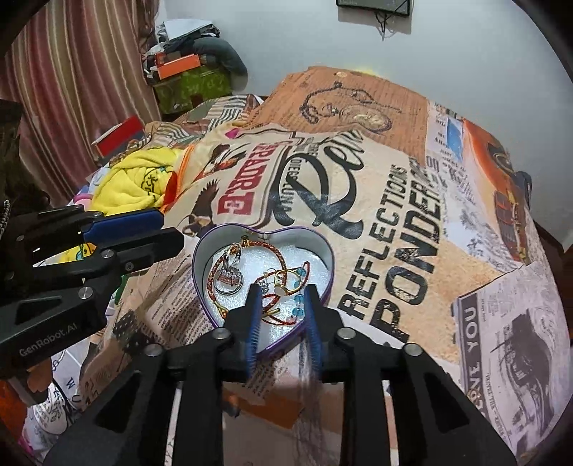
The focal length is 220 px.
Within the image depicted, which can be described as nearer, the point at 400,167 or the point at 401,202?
the point at 401,202

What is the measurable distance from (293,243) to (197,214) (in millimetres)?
123

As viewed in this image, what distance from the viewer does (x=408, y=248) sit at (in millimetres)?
175

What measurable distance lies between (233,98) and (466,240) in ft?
3.467

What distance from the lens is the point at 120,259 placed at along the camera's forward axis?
0.289 feet

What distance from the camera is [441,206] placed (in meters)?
0.201

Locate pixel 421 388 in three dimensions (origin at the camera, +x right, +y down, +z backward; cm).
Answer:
(4.3, 4.6, -4.5)

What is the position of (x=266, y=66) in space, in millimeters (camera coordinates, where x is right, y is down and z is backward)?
(-90, -1193, -1212)

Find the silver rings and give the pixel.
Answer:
[229,274]

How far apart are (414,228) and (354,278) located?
0.263 ft

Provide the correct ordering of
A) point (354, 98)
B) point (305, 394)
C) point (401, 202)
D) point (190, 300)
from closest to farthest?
point (305, 394) < point (190, 300) < point (401, 202) < point (354, 98)

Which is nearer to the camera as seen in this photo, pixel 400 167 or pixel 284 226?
pixel 284 226

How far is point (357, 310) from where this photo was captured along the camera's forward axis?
157 mm

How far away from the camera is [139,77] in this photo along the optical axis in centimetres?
108.5

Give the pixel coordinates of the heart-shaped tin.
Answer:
[328,251]

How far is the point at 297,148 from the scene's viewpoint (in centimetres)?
26.8

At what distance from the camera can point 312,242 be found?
161 mm

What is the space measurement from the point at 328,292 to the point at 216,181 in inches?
7.75

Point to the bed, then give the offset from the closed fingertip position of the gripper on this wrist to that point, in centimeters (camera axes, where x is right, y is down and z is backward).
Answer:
(412,222), offset (12.7, -5.1, -5.7)

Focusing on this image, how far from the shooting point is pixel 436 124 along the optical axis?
0.415m
